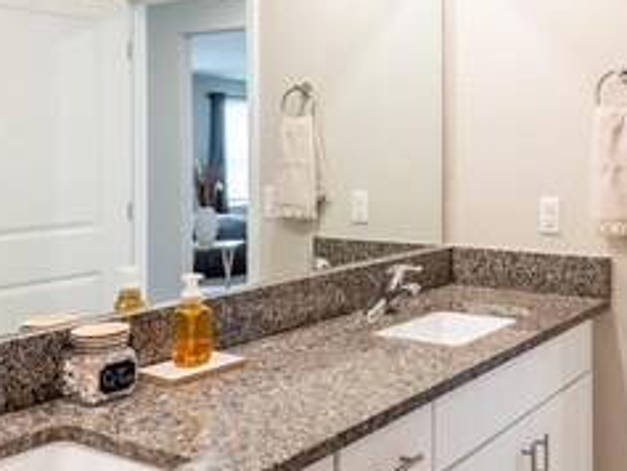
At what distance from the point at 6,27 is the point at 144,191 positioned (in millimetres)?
433

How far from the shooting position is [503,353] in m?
1.77

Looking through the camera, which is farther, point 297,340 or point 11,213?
point 297,340

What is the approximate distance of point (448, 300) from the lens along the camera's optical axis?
2396mm

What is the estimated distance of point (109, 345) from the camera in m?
1.57

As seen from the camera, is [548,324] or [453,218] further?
[453,218]

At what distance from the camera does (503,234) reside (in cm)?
252

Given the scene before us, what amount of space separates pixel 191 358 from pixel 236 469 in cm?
55

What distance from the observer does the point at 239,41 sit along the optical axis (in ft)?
6.75

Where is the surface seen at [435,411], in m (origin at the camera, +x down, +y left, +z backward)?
(0.34, -0.25, -1.62)

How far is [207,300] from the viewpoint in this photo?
1.90m

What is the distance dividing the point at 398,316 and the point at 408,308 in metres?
0.09

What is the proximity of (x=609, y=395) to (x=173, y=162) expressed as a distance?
1409mm

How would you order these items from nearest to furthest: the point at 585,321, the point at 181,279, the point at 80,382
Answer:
the point at 80,382 < the point at 181,279 < the point at 585,321

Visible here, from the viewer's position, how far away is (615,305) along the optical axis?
2303mm

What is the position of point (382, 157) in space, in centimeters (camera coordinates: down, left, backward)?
(-24, -22, -248)

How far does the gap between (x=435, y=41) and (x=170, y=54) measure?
1004 millimetres

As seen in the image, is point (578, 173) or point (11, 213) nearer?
point (11, 213)

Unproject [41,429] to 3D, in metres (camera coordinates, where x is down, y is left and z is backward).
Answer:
(0.30, 0.42, -1.42)

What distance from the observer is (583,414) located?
2272 millimetres

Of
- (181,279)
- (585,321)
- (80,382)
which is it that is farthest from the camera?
(585,321)

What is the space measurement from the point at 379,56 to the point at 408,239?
0.57 metres

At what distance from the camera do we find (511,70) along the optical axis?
8.00 feet
